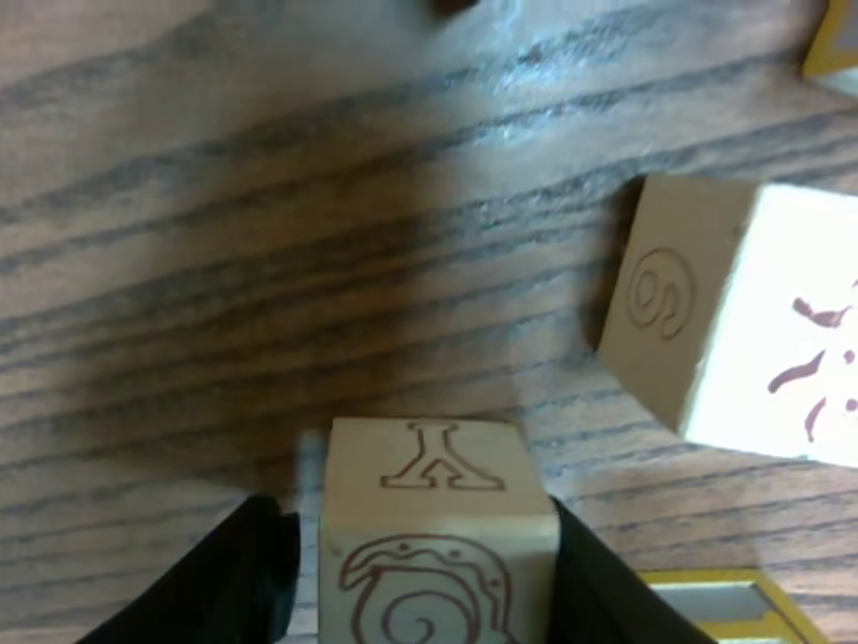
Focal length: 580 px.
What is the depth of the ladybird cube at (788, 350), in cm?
6.7
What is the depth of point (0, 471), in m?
0.101
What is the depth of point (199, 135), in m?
0.086
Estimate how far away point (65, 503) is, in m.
0.103
